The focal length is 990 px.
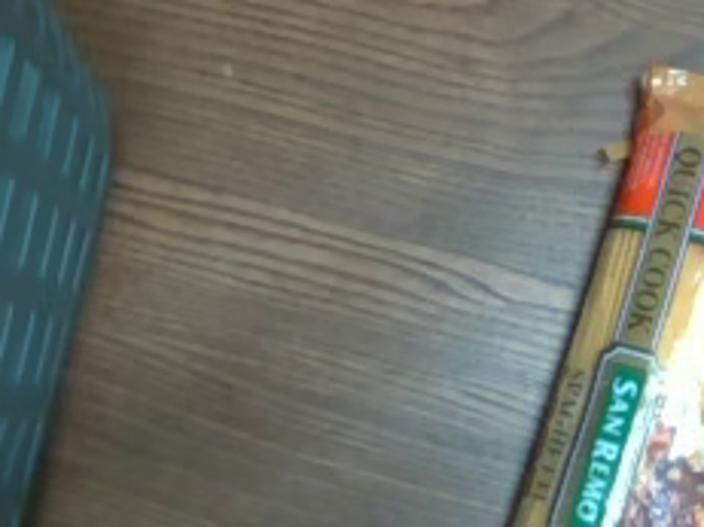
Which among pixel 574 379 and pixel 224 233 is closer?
pixel 574 379

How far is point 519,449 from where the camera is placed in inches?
16.03

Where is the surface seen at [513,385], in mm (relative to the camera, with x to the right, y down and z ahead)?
(68, 51, 412)

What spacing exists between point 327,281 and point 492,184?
0.270 feet

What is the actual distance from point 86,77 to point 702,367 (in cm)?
25.8

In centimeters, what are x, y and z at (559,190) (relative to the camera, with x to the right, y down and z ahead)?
(9.0, -3.2, 42.3)

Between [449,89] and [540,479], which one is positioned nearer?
[540,479]

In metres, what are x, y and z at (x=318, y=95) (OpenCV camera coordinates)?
(-0.014, -0.074, 0.437)

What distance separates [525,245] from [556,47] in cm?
9.1

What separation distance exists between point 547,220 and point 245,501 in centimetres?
17.2

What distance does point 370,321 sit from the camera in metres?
0.421

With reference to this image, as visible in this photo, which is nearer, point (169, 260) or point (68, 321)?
point (68, 321)

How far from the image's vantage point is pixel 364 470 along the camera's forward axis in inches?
16.20

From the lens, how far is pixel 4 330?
333mm

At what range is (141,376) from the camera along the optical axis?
0.425 metres

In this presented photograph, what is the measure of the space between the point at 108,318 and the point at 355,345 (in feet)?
0.346

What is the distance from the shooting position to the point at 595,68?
429 mm

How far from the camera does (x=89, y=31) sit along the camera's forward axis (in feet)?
1.477

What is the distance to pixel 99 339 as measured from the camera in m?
0.428

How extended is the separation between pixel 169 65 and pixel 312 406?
16.3 cm

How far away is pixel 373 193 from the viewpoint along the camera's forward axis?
0.429 metres
